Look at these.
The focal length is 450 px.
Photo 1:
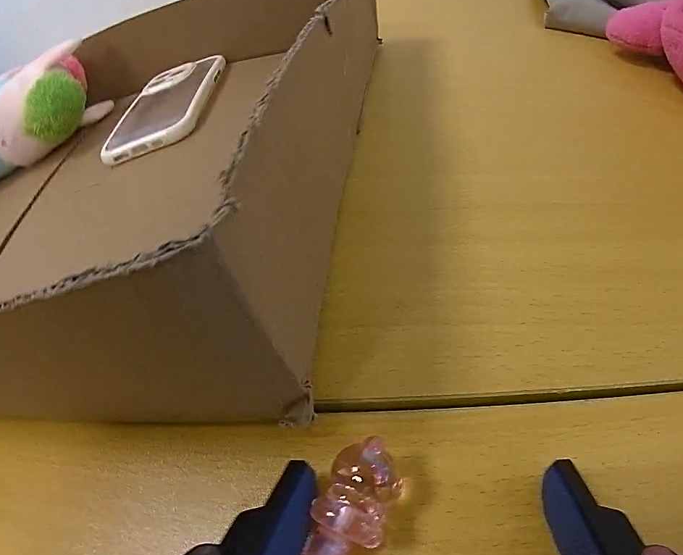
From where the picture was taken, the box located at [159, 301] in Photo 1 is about 9.0 centimetres away.
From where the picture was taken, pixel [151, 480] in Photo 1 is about 13.2 centimetres away.
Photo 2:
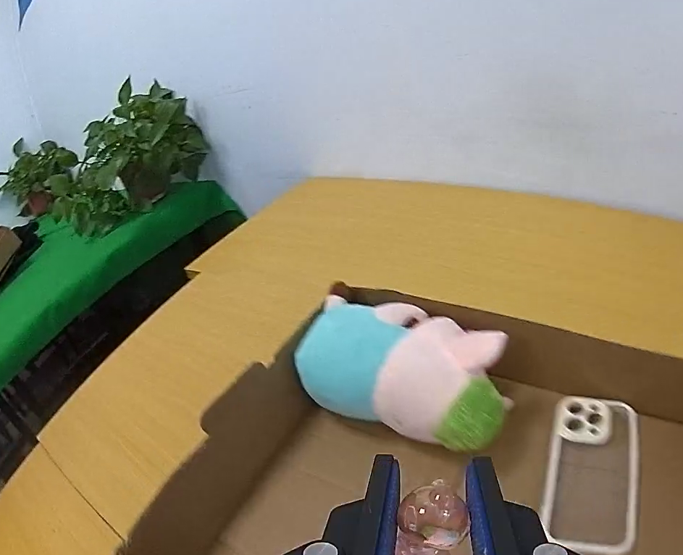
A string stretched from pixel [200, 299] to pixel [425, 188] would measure 45.7 centimetres.
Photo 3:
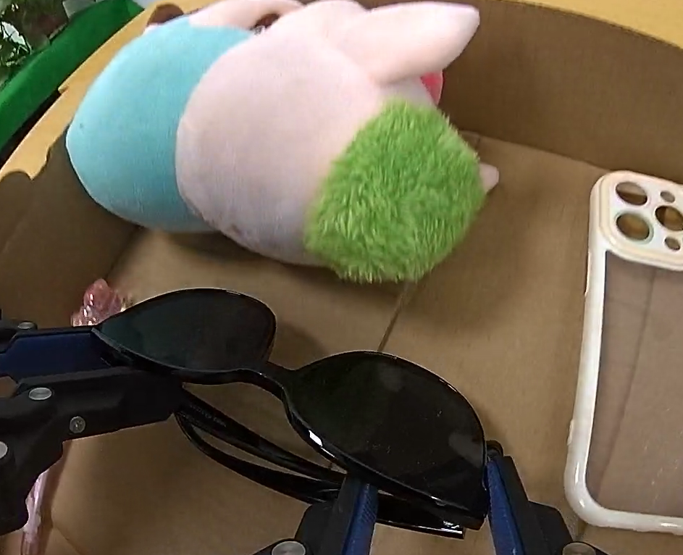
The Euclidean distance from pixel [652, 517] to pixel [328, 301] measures 14.2 centimetres.
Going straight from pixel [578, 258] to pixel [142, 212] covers 18.2 centimetres.
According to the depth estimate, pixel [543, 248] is 16.6 centimetres from the camera.
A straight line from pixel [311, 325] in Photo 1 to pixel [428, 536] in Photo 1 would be 7.5 centimetres long.
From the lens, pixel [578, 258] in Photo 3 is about 16.0 centimetres away.
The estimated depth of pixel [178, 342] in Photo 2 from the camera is 60.0 centimetres.
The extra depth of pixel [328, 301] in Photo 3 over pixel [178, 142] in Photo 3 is 3.6 centimetres.
